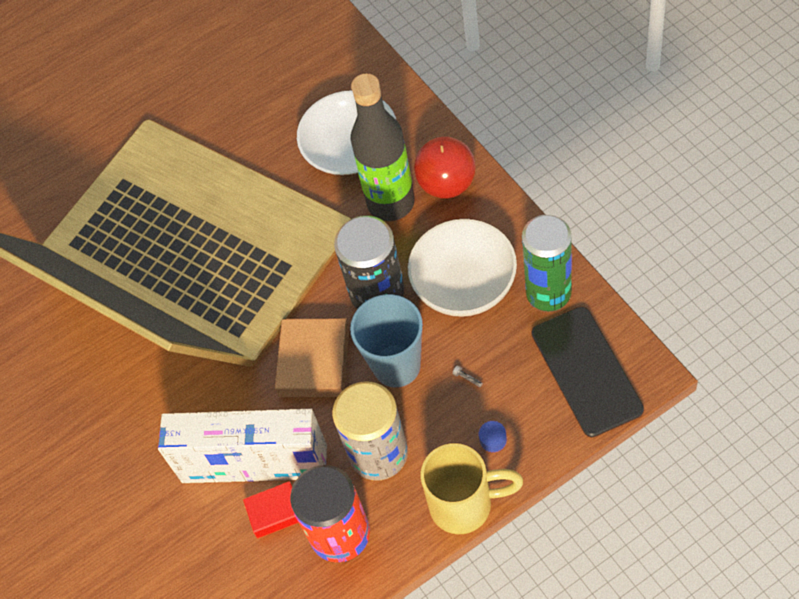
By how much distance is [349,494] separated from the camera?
53.07 inches

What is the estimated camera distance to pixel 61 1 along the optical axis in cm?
187.2

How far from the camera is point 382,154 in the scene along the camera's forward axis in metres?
1.518

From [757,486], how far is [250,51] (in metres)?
1.183

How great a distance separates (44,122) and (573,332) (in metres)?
0.756

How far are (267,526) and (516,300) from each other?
0.388 m

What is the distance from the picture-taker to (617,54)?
2.818 m

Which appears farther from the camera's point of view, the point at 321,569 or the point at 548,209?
the point at 548,209

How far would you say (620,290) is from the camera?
8.378ft

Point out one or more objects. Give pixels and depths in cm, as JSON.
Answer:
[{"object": "can", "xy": [330, 513], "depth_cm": 134.1}, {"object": "laptop", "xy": [186, 248], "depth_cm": 164.0}]

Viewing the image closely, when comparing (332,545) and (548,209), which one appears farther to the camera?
(548,209)

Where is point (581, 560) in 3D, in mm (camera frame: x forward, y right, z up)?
(2315, 312, -447)

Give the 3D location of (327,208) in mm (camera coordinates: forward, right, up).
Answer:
(1645, -88, 111)

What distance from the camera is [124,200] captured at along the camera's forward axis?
5.526 feet

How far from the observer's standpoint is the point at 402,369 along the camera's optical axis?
148.2 cm

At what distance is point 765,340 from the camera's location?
8.108ft

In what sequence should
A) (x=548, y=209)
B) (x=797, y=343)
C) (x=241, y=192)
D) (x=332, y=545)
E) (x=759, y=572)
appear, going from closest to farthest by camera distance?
(x=332, y=545), (x=241, y=192), (x=759, y=572), (x=797, y=343), (x=548, y=209)

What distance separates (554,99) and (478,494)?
1.556 m
